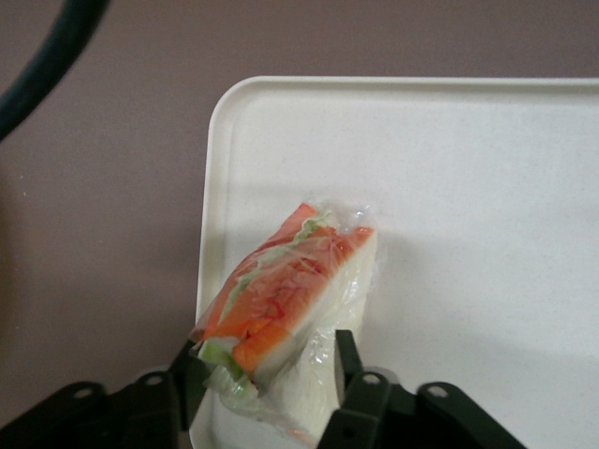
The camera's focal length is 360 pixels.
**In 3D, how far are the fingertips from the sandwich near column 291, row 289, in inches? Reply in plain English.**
The distance from the fingertips to the sandwich near column 291, row 289 is 1 inch.

